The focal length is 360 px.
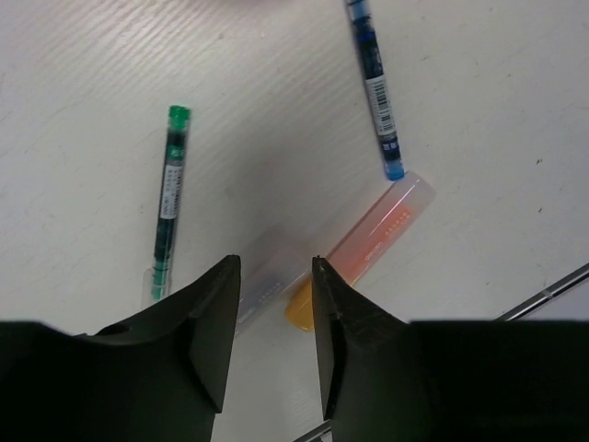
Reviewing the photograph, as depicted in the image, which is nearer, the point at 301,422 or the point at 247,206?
the point at 247,206

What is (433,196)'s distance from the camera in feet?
0.718

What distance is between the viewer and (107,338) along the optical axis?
66 mm

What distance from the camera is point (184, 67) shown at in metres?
0.172

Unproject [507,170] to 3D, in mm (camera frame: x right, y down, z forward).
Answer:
(134, -33, 218)

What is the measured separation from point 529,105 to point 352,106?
0.341ft

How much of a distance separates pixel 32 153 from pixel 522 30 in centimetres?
25.7

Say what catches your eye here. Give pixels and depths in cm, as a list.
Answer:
- blue pen (375, 87): 18.1 cm
- green pen (170, 198): 19.1 cm

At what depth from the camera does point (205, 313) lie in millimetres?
93

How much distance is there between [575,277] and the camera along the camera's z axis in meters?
0.262

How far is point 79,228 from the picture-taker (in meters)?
0.198

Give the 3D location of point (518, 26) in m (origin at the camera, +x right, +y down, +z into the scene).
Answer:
(0.118, -0.102, 0.183)

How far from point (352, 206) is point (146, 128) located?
121 millimetres

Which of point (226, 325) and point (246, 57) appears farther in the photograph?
point (246, 57)

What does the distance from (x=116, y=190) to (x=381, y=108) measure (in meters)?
0.146

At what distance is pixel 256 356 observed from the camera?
255 mm

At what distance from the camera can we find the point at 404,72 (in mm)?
186

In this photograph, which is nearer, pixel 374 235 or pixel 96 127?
pixel 96 127
